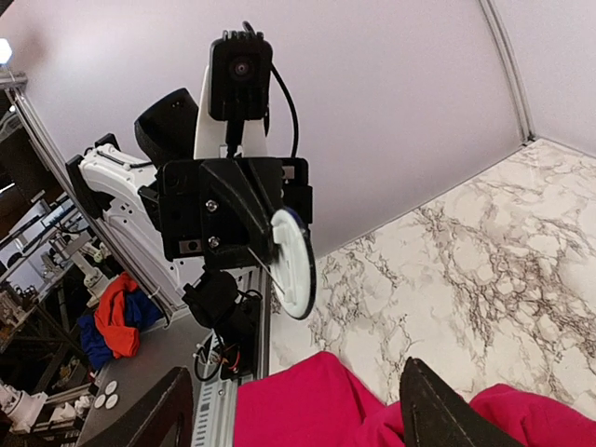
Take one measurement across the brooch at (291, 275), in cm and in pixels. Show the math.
Real size ≈ 3.9 cm
Opposite edges: (291, 214), (291, 317)
Size in pixels = 317 - 214 = 103 px
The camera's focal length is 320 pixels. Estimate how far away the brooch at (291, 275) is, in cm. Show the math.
Distance = focal length × real size / size in pixels = 320 × 3.9 / 103 = 12.1 cm
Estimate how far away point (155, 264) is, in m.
0.740
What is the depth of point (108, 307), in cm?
78.2
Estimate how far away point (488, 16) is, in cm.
52.1
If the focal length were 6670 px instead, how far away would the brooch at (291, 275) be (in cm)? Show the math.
Distance = focal length × real size / size in pixels = 6670 × 3.9 / 103 = 252.6 cm
